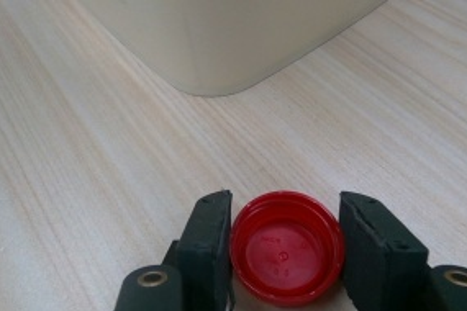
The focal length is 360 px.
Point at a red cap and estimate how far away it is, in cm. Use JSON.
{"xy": [287, 249], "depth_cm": 9.1}
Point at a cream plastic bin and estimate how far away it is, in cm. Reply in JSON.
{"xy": [215, 45], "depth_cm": 12.3}
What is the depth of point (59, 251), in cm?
11.4
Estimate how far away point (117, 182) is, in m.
0.126
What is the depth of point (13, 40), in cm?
16.7
